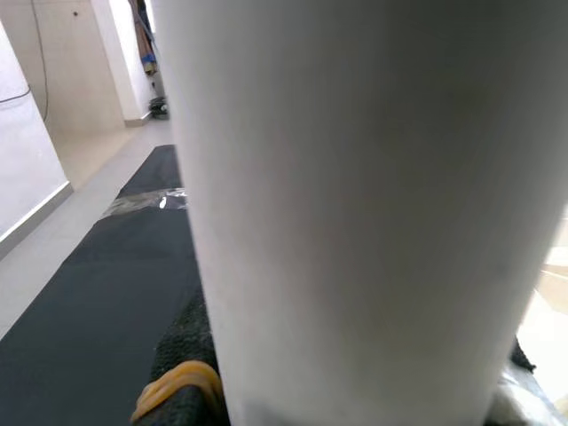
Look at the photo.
The point at (209, 355) has a depth from the camera of 7cm.
The point at (145, 180) has a depth from the camera of 55cm.
The point at (292, 311) has a depth from the camera of 5cm.
The point at (502, 300) has a depth from the camera of 5cm.
The point at (515, 190) has a depth from the camera of 4cm.
The point at (242, 86) has a depth from the camera of 4cm.
Looking through the camera, the point at (284, 403) is about 6cm away.
